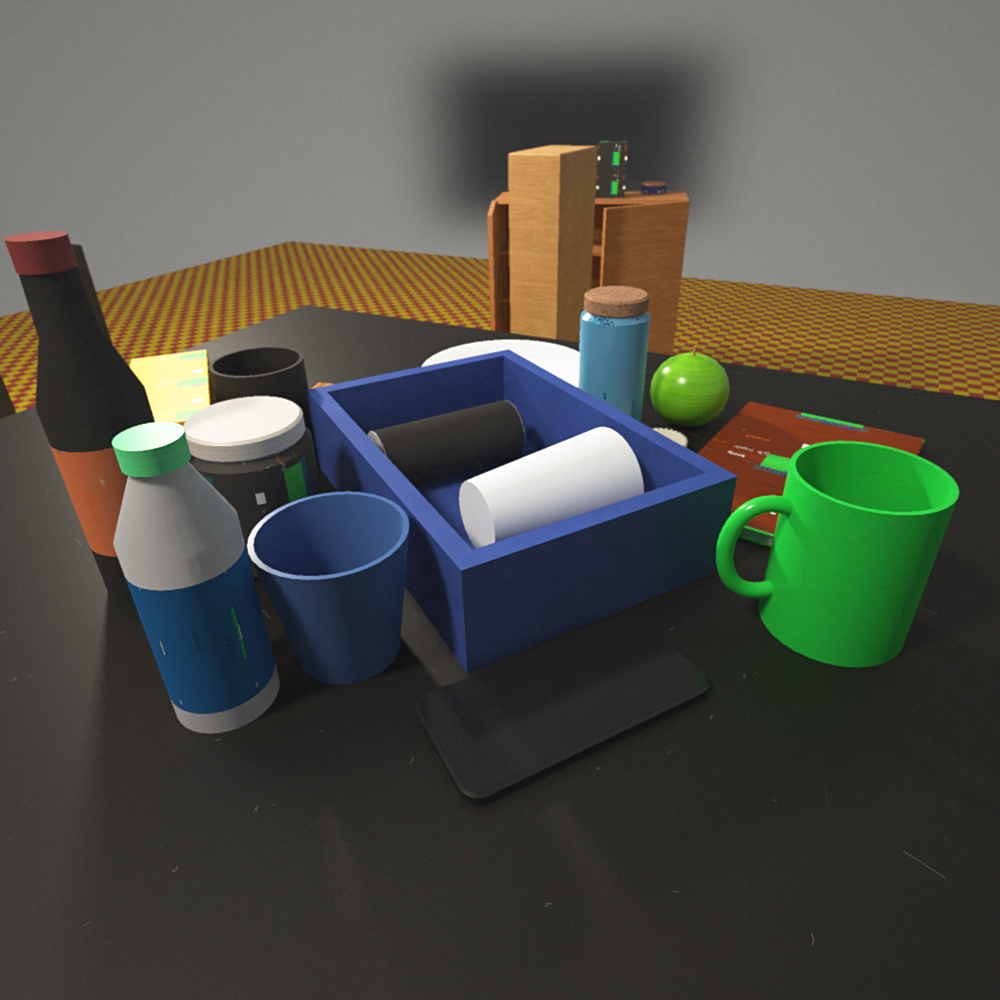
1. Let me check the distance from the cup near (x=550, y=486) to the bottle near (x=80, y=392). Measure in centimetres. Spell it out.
Twenty-nine centimetres
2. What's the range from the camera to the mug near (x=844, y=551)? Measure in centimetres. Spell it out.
Thirty-seven centimetres
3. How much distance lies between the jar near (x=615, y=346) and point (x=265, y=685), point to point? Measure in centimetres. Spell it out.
Forty-one centimetres
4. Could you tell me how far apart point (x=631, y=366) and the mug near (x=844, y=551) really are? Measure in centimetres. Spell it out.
Thirty centimetres
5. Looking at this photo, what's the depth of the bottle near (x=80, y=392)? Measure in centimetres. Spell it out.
Forty centimetres
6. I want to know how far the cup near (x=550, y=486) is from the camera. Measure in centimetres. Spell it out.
Forty-seven centimetres
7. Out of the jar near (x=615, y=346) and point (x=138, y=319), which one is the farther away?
Point (x=138, y=319)
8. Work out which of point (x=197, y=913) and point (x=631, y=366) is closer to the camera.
Point (x=197, y=913)
